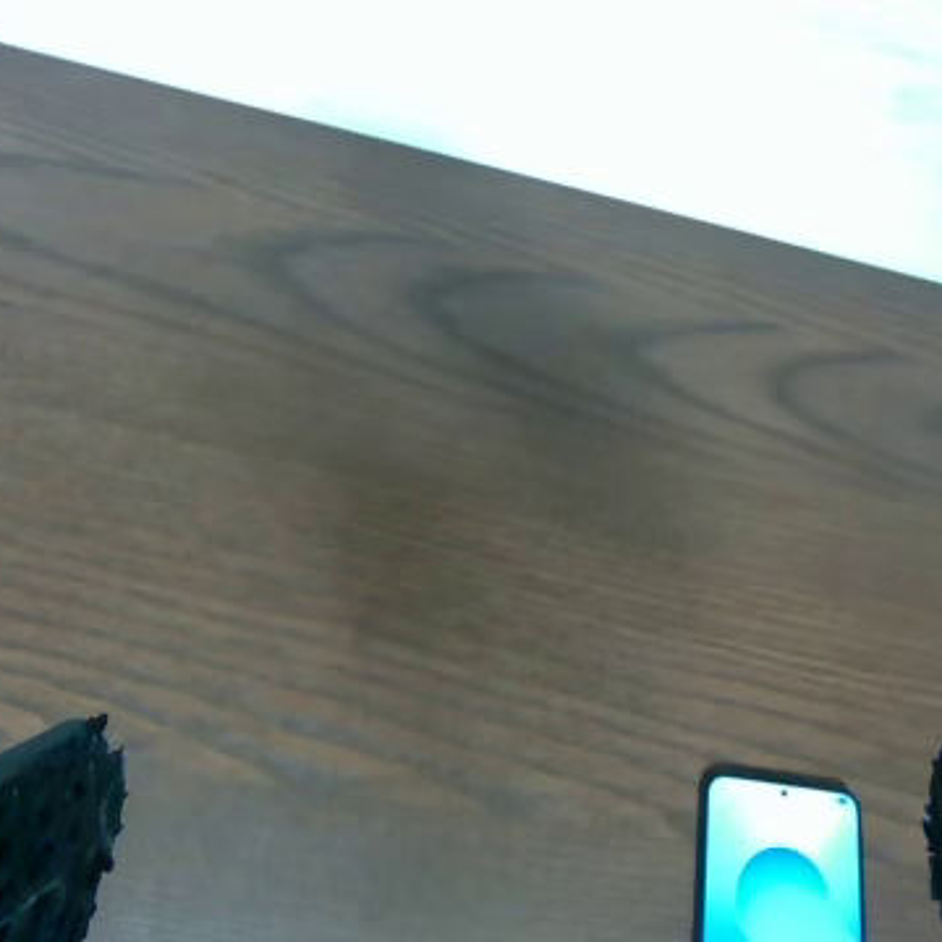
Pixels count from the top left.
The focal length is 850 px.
Prompt: Does the end effector have to travel left to line up with the phone at [778, 872]? True or false?
Response: False.

Prompt: Tell me how much farther the gripper must advance to line up with the phone at [778, 872]. A rough figure will do.
Response: That'd be 184 millimeters.

